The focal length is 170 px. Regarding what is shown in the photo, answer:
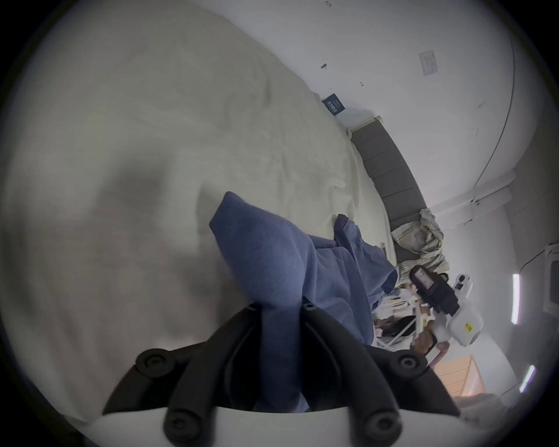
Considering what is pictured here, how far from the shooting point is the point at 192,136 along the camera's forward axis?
11.8 cm

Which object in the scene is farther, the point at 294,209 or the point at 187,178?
the point at 294,209

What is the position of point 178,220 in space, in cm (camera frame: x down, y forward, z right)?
(-0.2, 9.8, -6.7)

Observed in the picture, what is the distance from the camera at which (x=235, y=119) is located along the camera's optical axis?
16.5cm

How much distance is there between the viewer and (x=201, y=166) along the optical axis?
120 mm

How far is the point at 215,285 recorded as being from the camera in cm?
10.6

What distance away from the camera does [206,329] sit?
8.9 centimetres

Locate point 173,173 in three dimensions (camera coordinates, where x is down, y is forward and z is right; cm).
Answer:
(-3.7, 10.1, -7.7)

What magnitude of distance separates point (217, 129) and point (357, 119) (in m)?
1.404

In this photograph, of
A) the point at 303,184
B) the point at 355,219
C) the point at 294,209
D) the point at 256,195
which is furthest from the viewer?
the point at 355,219

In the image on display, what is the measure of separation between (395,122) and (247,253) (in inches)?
67.86

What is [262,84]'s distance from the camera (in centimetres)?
25.2

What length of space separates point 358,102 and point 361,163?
56.6 centimetres

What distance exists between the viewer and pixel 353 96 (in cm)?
88.9

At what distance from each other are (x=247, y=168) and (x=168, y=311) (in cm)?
14.2

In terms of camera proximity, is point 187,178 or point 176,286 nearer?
point 176,286

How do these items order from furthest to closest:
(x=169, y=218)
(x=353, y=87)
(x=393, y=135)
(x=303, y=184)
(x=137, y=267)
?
(x=393, y=135) > (x=353, y=87) > (x=303, y=184) > (x=169, y=218) > (x=137, y=267)

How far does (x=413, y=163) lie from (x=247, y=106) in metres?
2.309

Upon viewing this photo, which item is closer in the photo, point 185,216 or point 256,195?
point 185,216

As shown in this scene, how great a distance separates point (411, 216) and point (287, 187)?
0.910 m

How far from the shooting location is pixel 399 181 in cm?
83.3

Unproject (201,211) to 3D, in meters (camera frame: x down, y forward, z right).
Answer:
(-0.009, 0.112, -0.057)

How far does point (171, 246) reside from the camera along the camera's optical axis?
0.090 meters
